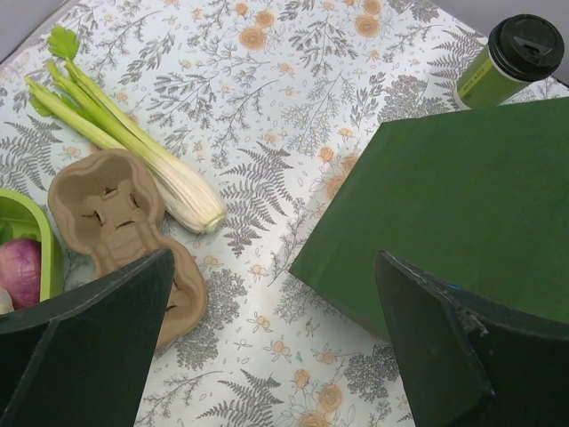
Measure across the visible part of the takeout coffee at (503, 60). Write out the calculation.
Actual span: about 8.0 cm
Edges: (489, 34), (520, 90)
Apparent span = sqrt((520 - 489)^2 + (90 - 34)^2) = 64 px
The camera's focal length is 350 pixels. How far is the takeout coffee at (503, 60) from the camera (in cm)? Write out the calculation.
Depth = focal length * actual span / apparent span = 350 * 8.0 / 64 = 43.8 cm
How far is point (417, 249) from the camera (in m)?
0.239
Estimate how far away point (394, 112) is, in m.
0.508
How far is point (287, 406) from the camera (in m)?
0.394
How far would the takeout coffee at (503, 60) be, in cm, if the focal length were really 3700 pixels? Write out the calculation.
Depth = focal length * actual span / apparent span = 3700 * 8.0 / 64 = 462.5 cm
